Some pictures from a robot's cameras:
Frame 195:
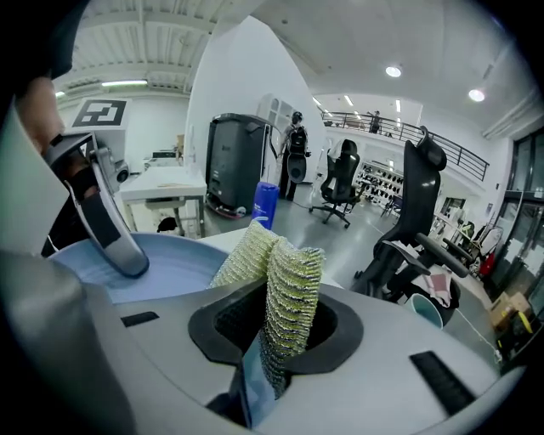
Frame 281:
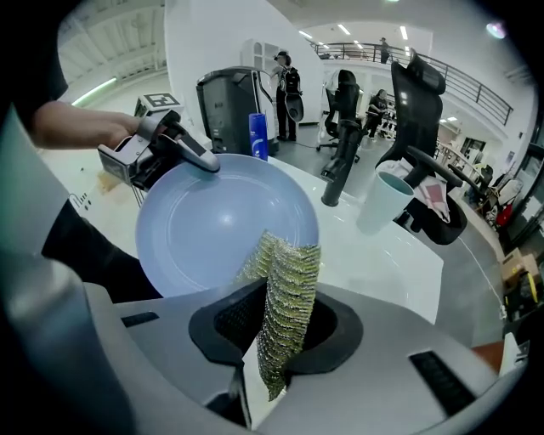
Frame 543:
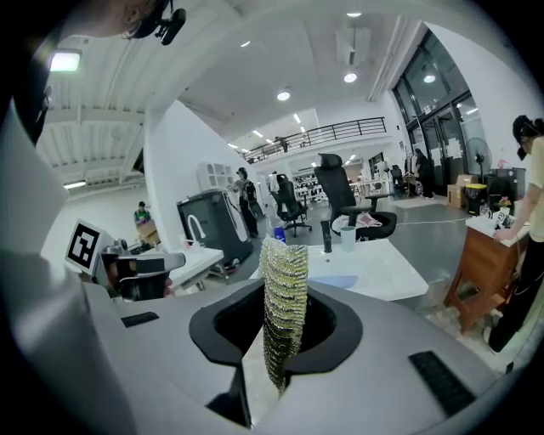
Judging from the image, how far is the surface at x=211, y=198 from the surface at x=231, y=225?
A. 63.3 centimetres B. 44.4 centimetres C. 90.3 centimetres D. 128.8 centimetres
B.
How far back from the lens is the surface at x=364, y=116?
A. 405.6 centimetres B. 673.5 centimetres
A.
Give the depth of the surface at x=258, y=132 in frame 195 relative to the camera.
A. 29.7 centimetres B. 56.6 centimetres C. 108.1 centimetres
C.
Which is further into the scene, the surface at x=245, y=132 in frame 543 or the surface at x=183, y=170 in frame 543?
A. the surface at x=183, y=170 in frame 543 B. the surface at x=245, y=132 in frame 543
B.
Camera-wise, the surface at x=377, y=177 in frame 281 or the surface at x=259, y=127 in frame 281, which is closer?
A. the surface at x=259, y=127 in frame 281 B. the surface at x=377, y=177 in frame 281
B.
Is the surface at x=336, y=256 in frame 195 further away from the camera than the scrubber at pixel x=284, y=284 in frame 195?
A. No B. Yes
B.
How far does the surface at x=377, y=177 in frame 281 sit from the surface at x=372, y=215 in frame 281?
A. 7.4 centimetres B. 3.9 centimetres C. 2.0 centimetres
A.
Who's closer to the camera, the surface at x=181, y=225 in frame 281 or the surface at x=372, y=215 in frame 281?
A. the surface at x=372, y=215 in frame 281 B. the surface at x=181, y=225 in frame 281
B.
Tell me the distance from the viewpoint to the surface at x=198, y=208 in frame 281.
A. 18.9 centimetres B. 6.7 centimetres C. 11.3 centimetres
A.
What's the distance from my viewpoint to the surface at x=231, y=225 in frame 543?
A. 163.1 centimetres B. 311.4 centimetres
A.
